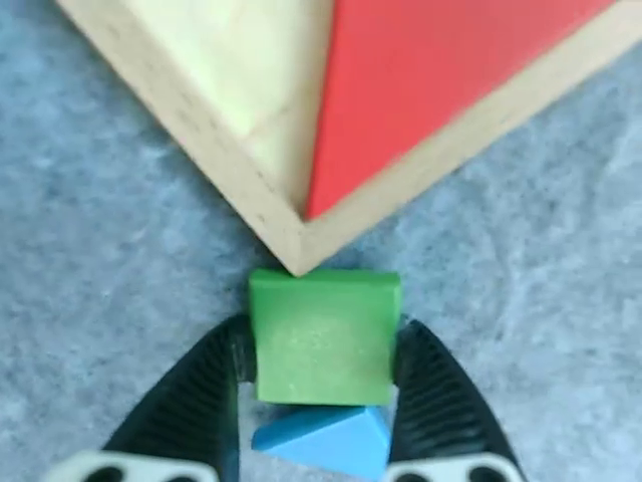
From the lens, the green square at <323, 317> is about 0.103 metres away.
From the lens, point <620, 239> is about 0.110 metres away.
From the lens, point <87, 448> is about 0.129 metres away.
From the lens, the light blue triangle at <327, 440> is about 0.120 metres away.
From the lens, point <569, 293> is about 0.115 metres away.
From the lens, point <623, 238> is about 0.110 metres away.
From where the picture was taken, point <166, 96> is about 0.087 metres away.
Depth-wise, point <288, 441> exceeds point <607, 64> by 0.025 metres.
